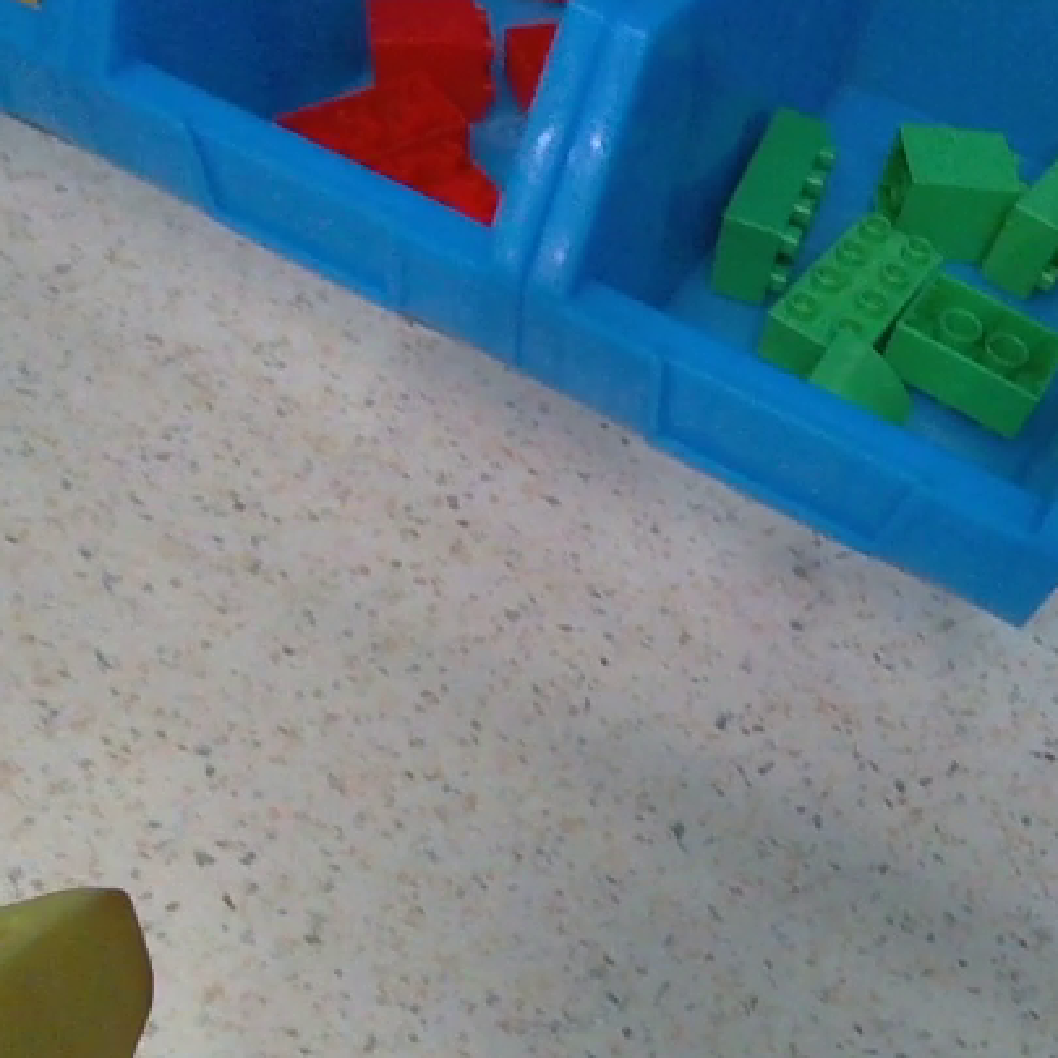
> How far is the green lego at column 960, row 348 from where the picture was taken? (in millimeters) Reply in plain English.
The depth of the green lego at column 960, row 348 is 313 mm.
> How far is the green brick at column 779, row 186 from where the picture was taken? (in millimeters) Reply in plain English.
The depth of the green brick at column 779, row 186 is 327 mm.
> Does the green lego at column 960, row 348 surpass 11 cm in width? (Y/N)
N.
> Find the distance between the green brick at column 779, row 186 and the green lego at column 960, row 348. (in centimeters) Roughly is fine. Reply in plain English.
As the crow flies, the green brick at column 779, row 186 to the green lego at column 960, row 348 is 8 cm.
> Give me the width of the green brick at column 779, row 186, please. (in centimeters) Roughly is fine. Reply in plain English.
The breadth of the green brick at column 779, row 186 is about 3 cm.
